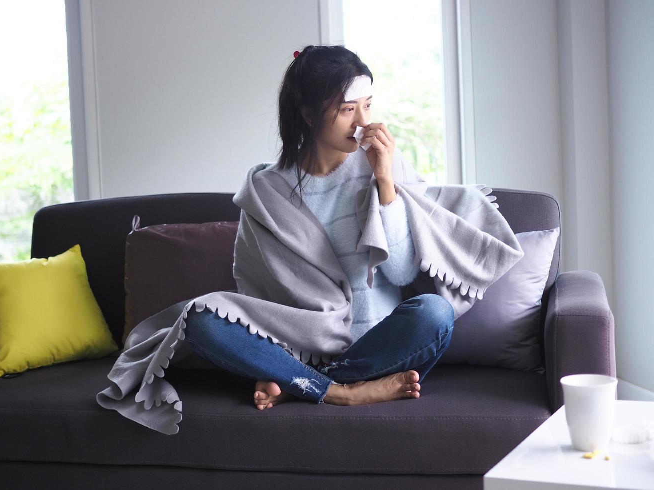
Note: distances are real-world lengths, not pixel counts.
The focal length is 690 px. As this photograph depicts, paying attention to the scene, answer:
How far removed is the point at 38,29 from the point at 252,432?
100 inches

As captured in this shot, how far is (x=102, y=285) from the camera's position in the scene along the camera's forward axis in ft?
7.29

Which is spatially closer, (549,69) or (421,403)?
(421,403)

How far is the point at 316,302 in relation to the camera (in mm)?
1740

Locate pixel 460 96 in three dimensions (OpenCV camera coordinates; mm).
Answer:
(583, -650, 3028)

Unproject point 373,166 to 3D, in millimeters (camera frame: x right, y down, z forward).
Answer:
(122, -206, 1818)

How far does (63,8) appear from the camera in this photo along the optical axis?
3197 millimetres

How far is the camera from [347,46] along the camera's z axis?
313cm

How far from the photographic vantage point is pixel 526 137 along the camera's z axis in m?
2.93

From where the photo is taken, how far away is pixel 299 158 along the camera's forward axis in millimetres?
1932

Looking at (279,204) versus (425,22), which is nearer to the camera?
(279,204)

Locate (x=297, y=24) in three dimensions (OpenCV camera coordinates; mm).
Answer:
(-128, -973, 3041)

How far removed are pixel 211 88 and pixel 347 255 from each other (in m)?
1.55

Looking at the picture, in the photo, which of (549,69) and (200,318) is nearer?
(200,318)

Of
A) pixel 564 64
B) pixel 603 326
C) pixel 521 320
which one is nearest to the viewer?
pixel 603 326

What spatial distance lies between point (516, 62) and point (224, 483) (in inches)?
84.8

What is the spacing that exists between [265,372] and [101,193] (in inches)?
73.3

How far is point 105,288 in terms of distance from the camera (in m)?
2.22

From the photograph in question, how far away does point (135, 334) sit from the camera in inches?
72.9

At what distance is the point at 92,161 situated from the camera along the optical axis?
3104 mm

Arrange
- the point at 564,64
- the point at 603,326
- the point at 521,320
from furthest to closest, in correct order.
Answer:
the point at 564,64 → the point at 521,320 → the point at 603,326

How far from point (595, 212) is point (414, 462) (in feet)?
5.55

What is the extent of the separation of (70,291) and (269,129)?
1.30 metres
